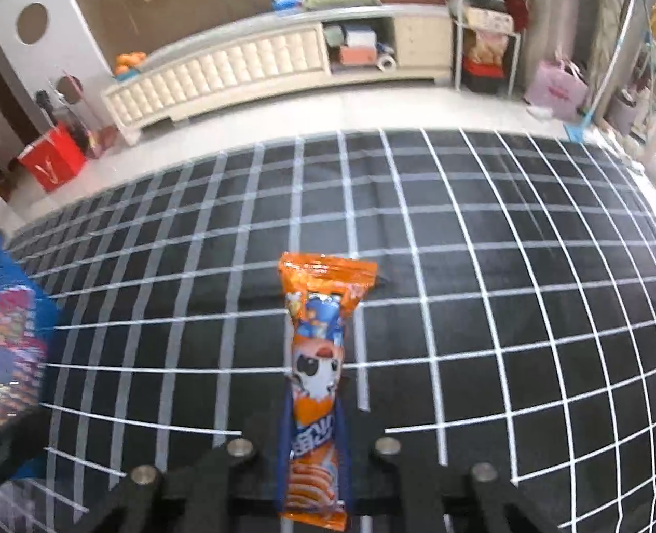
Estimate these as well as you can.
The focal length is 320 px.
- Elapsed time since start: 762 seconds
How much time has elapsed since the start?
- 762 seconds have elapsed since the start.
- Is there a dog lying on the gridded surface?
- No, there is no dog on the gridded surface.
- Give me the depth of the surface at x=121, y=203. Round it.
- 15 inches
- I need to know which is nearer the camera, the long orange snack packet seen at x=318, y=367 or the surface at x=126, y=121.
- The long orange snack packet seen at x=318, y=367
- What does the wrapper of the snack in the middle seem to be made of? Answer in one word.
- Plastic
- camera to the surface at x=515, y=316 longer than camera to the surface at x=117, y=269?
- No
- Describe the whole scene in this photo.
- An orange and blue snack packet with a cartoon character on it is upright at the gripper, above a black surface marked with a white grid. Behind it is a pale floor with a long cream cabinet that has a padded-looking front. Various household items, including a red container and a pinkish bag, sit around the edges of the room.
